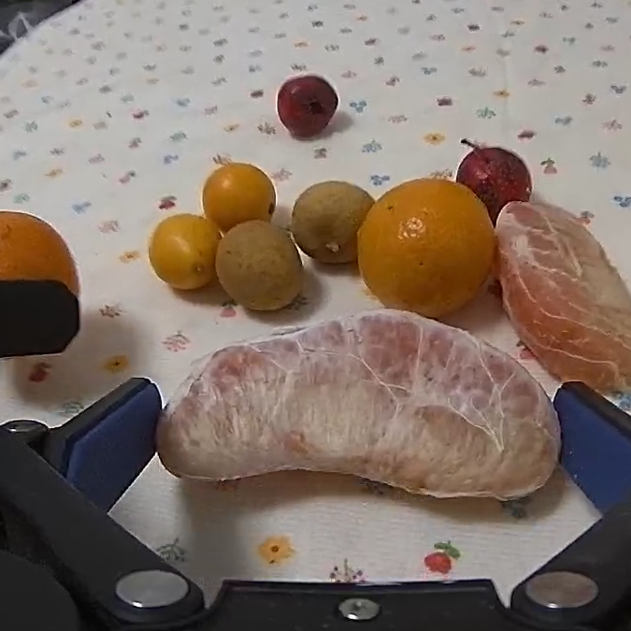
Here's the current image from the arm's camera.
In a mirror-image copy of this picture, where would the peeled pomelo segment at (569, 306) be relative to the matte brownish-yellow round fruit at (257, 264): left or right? left
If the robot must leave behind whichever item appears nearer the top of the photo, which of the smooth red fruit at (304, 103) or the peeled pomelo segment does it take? the peeled pomelo segment
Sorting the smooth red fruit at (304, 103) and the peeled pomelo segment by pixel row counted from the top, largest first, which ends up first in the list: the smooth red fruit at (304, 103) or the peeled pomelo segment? the peeled pomelo segment
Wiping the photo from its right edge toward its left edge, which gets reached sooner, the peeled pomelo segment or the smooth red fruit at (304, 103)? the peeled pomelo segment
